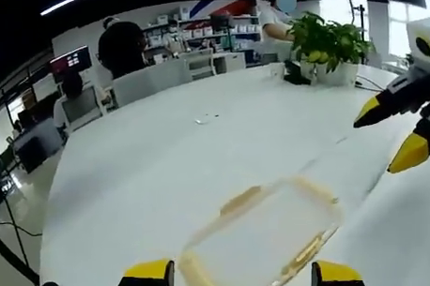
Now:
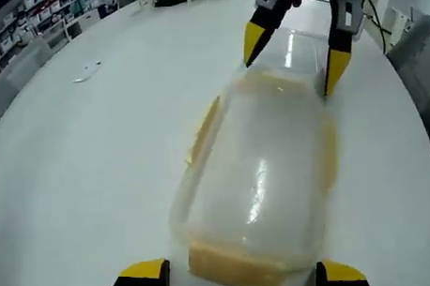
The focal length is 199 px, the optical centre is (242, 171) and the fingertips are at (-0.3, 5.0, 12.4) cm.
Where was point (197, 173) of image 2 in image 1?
[219, 226]
